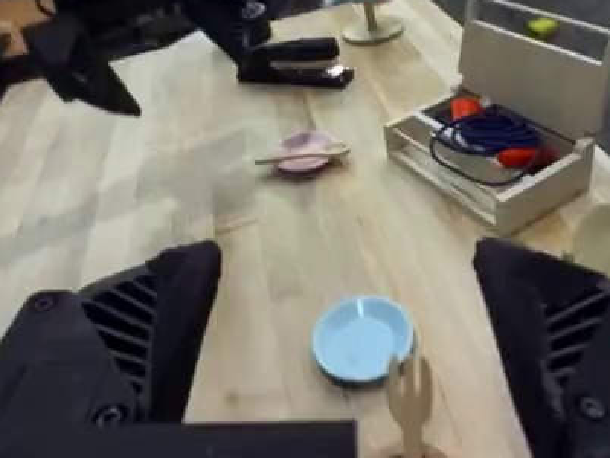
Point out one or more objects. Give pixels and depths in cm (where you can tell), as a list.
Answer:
- small pale-pink round plate [304,145]: 65.9 cm
- small light-wood fork [409,400]

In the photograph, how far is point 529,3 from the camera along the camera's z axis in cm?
286.1

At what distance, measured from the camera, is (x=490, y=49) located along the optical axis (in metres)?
0.55

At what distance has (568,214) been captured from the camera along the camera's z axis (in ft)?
1.61

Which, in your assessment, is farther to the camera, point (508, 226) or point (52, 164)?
point (52, 164)

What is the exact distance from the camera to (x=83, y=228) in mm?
643

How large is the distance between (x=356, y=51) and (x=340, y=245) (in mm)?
445

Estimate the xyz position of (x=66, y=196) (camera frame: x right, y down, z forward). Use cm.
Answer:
(-29.0, -4.1, 70.6)

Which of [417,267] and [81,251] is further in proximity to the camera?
[81,251]

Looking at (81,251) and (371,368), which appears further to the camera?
(81,251)

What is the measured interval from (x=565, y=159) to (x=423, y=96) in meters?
0.26

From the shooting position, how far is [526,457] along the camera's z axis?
0.34 metres

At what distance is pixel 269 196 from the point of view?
614 mm

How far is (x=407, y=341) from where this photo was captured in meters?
0.42

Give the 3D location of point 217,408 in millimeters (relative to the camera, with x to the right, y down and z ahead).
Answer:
(-64, 134, 427)

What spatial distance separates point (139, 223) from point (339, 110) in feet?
0.94

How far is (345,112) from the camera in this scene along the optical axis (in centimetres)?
71.8

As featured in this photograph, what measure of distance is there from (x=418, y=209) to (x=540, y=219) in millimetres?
114
